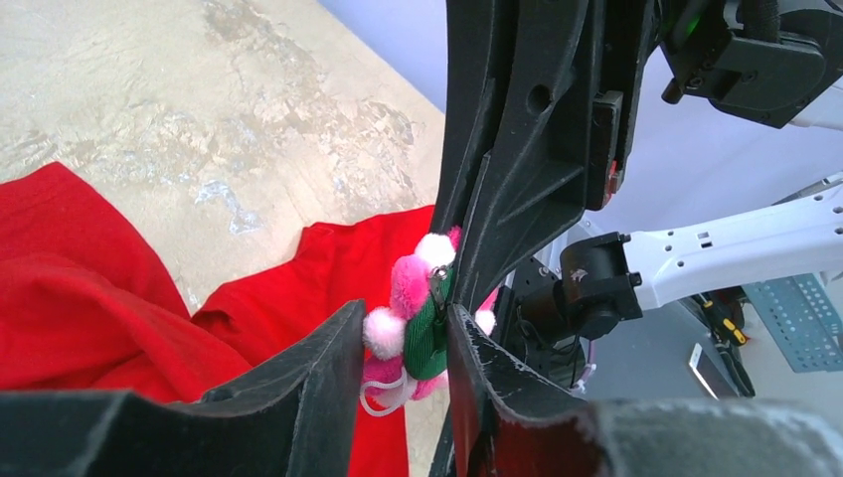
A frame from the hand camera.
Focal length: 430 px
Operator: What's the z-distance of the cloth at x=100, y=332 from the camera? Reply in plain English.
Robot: It's about 9.6 in away.
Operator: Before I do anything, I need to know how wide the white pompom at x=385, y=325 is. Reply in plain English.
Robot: Looks like 0.5 in.
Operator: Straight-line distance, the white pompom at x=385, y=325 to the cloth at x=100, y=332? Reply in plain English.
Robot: ~8.1 in
